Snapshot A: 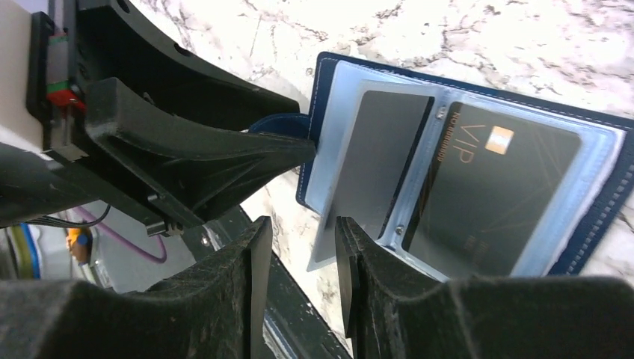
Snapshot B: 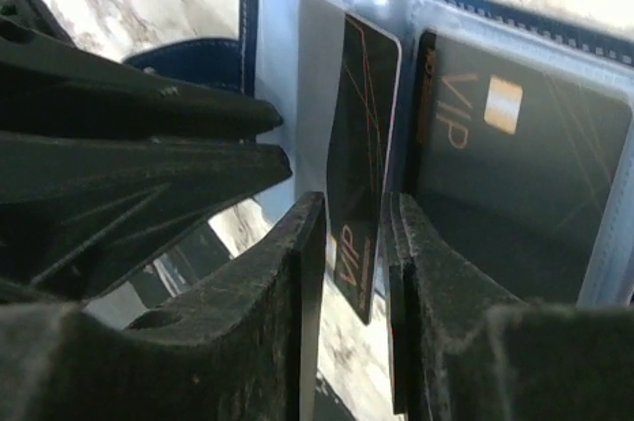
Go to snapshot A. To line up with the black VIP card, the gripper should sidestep right.
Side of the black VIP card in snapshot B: right.
